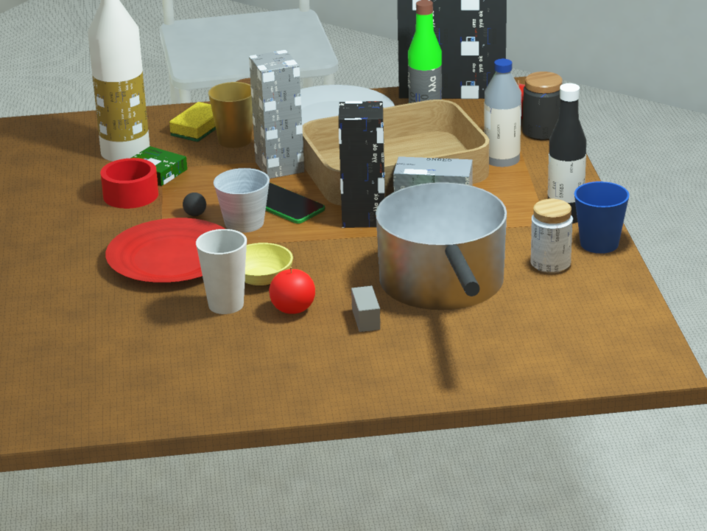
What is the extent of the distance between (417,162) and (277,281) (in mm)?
406

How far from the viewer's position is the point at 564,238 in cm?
278.4

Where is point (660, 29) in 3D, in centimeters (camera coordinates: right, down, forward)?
(92.3, -70.9, 541.1)

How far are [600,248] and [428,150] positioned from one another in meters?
0.456

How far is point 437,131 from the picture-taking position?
325.6 cm

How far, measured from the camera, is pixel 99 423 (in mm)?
2497

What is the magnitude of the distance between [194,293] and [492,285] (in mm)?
460

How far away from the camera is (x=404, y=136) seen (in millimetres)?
3243

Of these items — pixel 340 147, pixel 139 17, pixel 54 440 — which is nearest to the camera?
pixel 54 440

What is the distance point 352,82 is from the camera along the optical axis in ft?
18.771

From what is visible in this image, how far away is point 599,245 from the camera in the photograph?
2.856 meters

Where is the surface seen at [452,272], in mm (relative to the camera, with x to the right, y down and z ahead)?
(148, 10, 2696)

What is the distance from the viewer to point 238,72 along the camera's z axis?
4685 mm

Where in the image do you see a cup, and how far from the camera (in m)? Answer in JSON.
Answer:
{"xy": [223, 268], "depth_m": 2.689}

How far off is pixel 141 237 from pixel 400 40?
0.695 m

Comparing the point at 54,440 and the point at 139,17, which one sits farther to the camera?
the point at 139,17

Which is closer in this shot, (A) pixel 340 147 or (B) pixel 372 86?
(A) pixel 340 147

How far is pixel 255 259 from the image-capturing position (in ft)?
9.367
